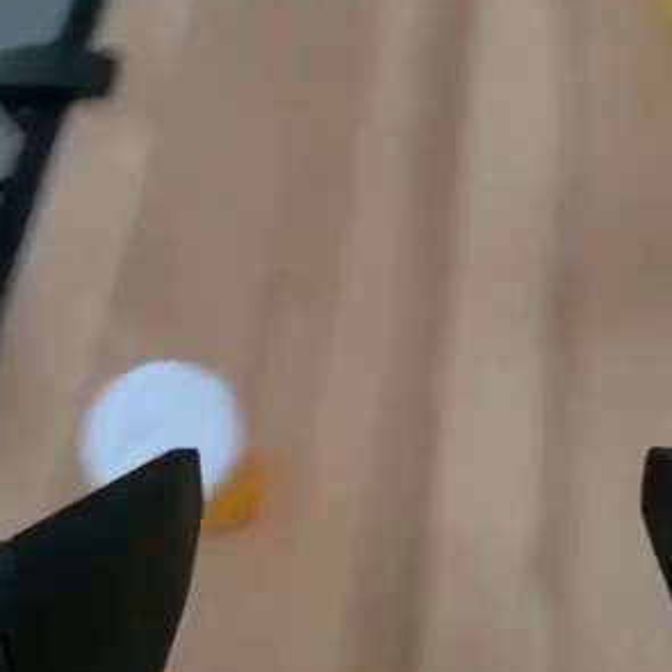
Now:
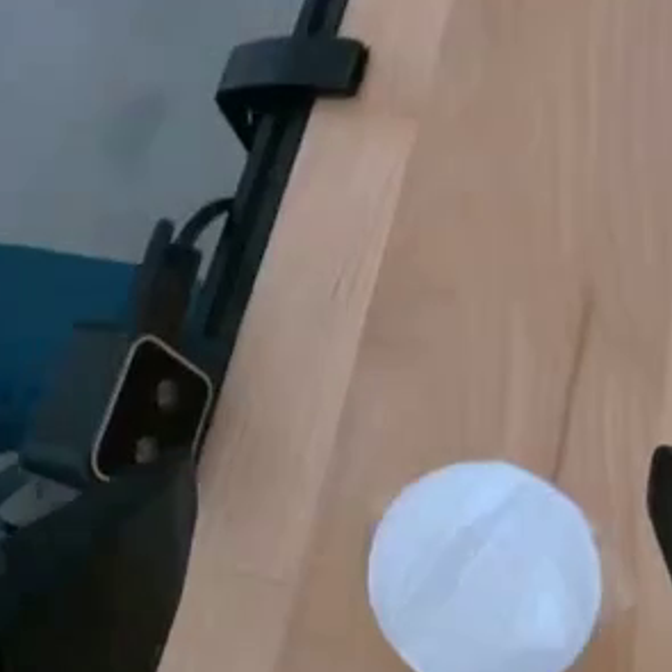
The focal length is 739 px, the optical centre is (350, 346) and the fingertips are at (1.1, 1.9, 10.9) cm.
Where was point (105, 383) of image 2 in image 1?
out of view
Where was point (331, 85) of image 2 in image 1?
[86, 89]
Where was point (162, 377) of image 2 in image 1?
out of view
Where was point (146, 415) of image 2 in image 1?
out of view
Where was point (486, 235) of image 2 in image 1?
[210, 214]
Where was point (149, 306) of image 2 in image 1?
out of view
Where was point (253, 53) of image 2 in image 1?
[19, 57]
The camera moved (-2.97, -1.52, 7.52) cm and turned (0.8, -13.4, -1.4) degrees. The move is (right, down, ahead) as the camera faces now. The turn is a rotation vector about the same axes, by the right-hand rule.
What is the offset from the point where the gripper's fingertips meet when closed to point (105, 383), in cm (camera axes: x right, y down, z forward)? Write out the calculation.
In image 1: out of view, so can't triangulate
Depth: about 19.9 cm
Right of the camera = (x - centre x) * depth / focal length = (105 - 350) * 19.9 / 739 = -6.6 cm
Down from the camera = (y - centre y) * depth / focal length = (383 - 346) * 19.9 / 739 = 1.0 cm
From the fingertips = (right, down, depth) - fingertips = (-6.6, 1.0, 19.9) - (1.1, 1.9, 10.9) = (-7.7, -0.9, 9.0) cm
Is that point where the fingertips would close? no
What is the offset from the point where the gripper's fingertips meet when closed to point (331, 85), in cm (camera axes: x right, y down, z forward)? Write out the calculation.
In image 1: (86, 89)
Lens distortion: small
With the camera's turn undone = (86, 89) rotated by (-0.8, 13.4, 1.4) degrees = (275, 109)
Shift in x = 275 - 331 = -56 px
Pixels from centre = 275 - 350 = -75 px
Depth = (focal length * move right - pixels from centre * move ahead) / shift = (739 * (-2.97) - (-75) * 7.52) / (-56) = (-2194.83 - (-564)) / (-56) = -1630.83 / (-56) = 29.1 cm
Right of the camera = (x - centre x) * depth / focal length = (331 - 350) * 29.1 / 739 = -0.7 cm
Down from the camera = (y - centre y) * depth / focal length = (85 - 346) * 29.1 / 739 = -10.3 cm
From the fingertips = (right, down, depth) - fingertips = (-0.7, -10.3, 29.1) - (1.1, 1.9, 10.9) = (-1.8, -12.2, 18.2) cm
Is that point where the fingertips would close? no
